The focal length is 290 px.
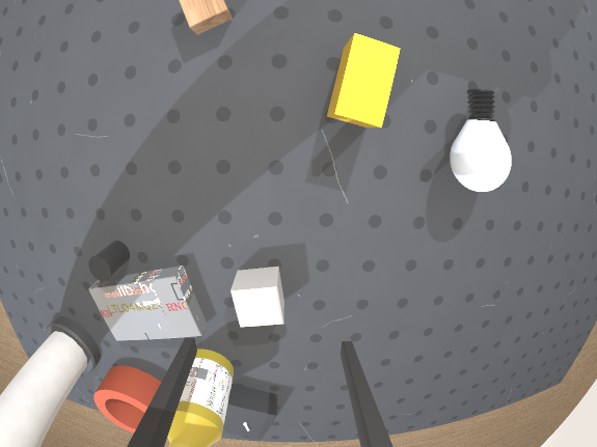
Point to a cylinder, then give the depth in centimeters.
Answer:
[109,260], 22.4 centimeters

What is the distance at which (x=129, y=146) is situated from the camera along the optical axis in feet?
0.739

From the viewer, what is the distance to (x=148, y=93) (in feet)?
0.694

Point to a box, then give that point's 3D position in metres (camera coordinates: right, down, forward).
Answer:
[150,305], at (-0.146, 0.081, 0.252)

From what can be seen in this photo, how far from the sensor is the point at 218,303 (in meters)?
0.279

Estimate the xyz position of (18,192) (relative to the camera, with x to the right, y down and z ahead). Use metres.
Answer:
(-0.337, -0.037, 0.230)

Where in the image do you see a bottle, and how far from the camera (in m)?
(200,409), 0.223 m

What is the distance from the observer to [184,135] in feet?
0.739

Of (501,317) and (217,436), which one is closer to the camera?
(217,436)

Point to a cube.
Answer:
(259, 297)

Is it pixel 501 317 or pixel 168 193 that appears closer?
pixel 168 193

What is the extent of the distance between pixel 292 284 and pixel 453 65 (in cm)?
25.8

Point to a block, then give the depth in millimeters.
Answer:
(363, 82), 178 millimeters

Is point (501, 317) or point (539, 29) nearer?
point (539, 29)

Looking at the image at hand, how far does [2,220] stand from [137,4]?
32.2 cm

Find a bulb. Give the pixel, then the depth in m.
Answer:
(481, 146), 0.187 m

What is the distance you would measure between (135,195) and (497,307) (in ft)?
1.420

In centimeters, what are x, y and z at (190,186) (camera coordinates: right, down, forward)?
(-9.4, -3.3, 24.0)

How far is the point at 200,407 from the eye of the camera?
0.225 metres

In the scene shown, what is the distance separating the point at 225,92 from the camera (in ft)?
0.708

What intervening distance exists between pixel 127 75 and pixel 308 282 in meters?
0.260

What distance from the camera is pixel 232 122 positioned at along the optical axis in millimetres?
224

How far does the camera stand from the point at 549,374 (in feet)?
1.235
